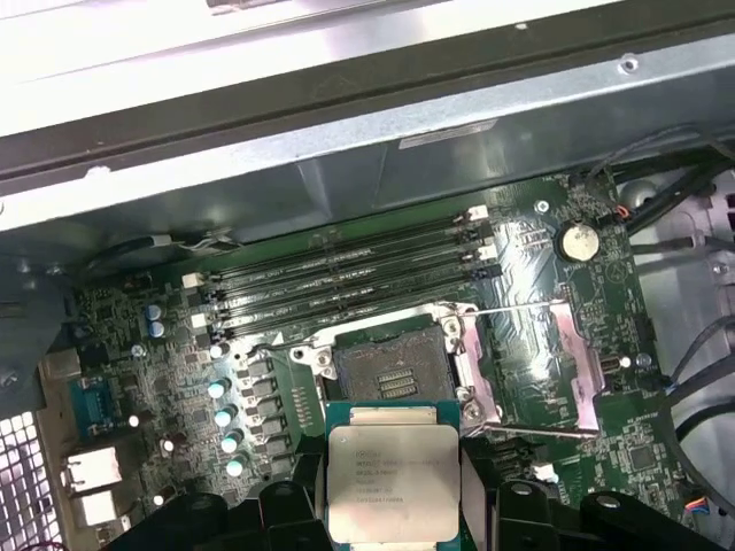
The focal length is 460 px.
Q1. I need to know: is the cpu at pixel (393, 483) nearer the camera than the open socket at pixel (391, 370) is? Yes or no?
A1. Yes.

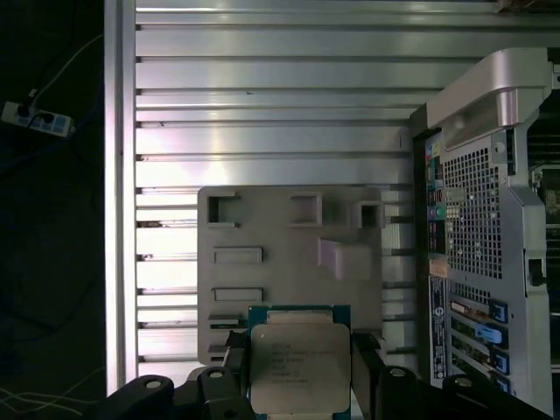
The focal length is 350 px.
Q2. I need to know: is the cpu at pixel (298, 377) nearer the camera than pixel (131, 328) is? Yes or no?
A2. Yes.

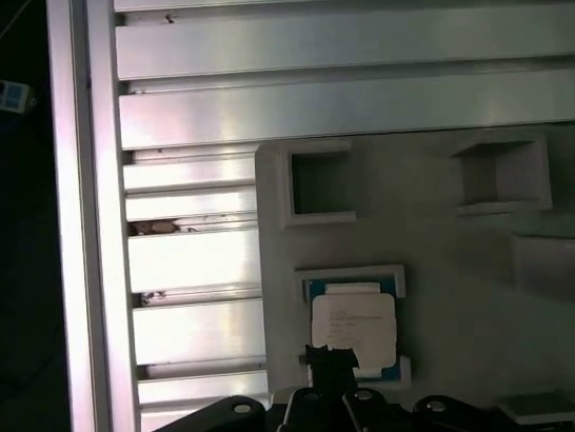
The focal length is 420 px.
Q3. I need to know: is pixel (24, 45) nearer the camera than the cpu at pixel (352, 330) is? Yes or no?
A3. No.

